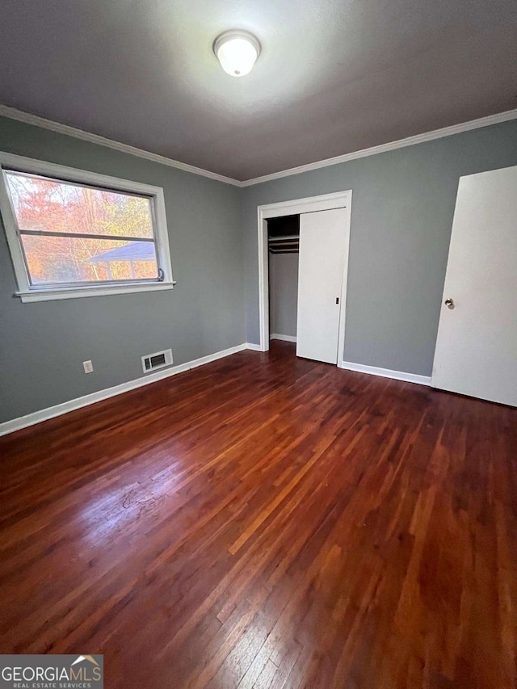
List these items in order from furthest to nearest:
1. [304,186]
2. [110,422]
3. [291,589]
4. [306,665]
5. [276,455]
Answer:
1. [304,186]
2. [110,422]
3. [276,455]
4. [291,589]
5. [306,665]

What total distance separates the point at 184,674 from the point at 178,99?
10.4ft

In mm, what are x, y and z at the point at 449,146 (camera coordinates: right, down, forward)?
(1822, -1887, 2570)

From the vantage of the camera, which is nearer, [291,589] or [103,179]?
[291,589]

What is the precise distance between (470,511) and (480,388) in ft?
5.39

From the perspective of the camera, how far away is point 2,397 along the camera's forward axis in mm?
2275

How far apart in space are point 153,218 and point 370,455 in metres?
3.32

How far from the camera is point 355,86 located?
6.25 ft

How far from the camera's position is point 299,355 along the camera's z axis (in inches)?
163

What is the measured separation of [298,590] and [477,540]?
3.15ft

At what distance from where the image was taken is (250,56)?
156cm

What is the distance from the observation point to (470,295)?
2623 millimetres

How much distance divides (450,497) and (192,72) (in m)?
3.11

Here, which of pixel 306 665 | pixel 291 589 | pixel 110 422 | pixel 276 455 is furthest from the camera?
pixel 110 422

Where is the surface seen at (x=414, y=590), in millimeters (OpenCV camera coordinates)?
(668, 1050, 1152)

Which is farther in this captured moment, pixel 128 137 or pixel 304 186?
pixel 304 186

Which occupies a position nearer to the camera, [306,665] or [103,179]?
[306,665]

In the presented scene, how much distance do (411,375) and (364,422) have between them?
3.86 feet

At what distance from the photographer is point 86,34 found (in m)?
1.44

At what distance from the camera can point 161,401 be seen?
287cm

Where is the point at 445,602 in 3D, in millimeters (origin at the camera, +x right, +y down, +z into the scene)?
(767, 1060, 1105)

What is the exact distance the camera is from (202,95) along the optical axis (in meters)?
1.98

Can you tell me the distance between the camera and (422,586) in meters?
1.17
